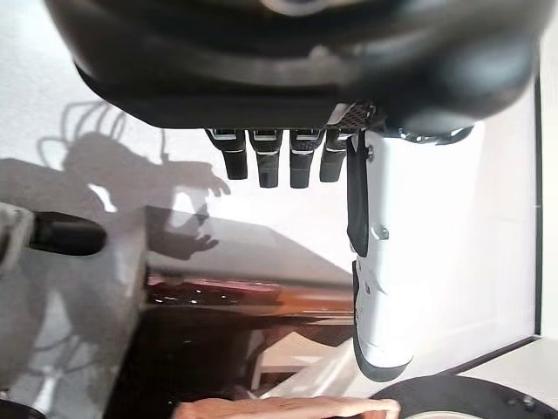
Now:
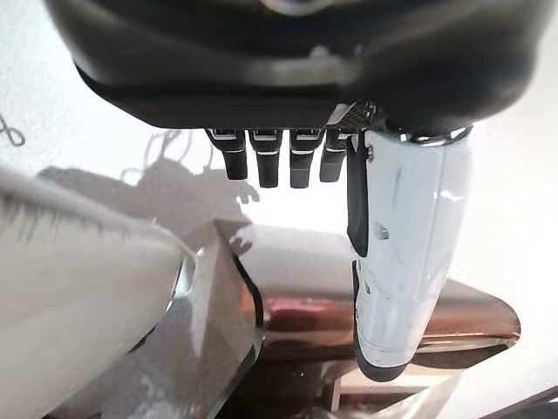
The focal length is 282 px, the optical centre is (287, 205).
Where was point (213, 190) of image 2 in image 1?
[145, 177]
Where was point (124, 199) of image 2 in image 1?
[47, 179]
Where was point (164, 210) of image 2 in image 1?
[91, 193]
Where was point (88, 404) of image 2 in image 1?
out of view
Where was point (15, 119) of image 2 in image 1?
out of view
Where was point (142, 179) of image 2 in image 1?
[69, 160]
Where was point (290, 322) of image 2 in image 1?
[170, 295]
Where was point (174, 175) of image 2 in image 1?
[105, 158]
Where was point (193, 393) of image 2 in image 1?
[110, 372]
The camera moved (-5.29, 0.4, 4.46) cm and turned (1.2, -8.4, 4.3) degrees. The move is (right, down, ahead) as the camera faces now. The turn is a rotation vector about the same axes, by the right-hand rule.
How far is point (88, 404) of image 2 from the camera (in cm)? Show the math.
Match in image 1: out of view, so can't triangulate
Estimated depth ≈ 42.7 cm
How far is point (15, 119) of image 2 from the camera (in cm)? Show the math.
Match in image 1: out of view, so can't triangulate
Estimated depth ≈ 43.4 cm
